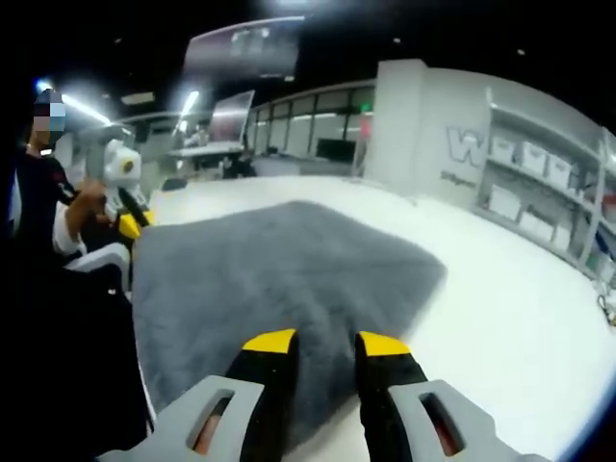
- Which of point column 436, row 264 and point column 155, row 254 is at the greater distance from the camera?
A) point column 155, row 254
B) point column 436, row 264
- B
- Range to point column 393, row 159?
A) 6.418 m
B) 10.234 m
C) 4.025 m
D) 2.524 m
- D
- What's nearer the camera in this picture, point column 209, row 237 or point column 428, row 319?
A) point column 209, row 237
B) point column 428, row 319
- B
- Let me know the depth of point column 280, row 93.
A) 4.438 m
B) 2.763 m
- A
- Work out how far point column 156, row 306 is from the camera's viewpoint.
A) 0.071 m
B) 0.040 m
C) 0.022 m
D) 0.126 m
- D
